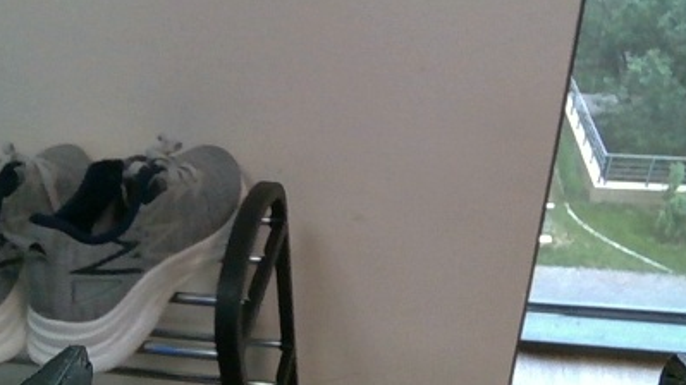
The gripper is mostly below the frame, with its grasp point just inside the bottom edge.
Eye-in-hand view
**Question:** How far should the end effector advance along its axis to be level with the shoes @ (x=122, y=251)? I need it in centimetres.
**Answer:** 32.4

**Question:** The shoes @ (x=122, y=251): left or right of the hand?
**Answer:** left

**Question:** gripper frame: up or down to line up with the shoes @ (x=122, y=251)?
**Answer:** down

